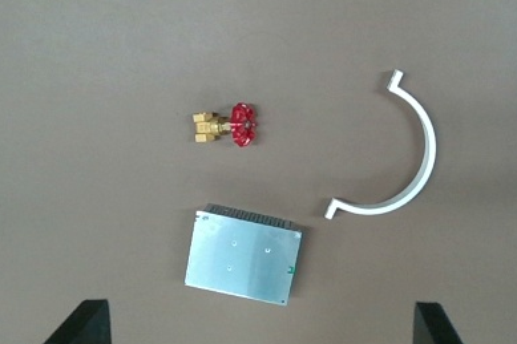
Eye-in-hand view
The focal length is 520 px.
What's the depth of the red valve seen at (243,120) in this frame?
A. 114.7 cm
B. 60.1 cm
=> B.
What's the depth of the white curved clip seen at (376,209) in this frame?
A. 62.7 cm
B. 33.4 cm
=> A.
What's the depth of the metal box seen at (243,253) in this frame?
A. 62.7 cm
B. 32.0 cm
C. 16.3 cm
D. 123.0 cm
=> A.
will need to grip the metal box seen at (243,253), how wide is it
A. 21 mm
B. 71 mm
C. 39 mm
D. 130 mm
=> D.
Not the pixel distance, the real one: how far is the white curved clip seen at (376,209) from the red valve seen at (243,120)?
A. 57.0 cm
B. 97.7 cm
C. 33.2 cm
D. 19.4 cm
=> D.
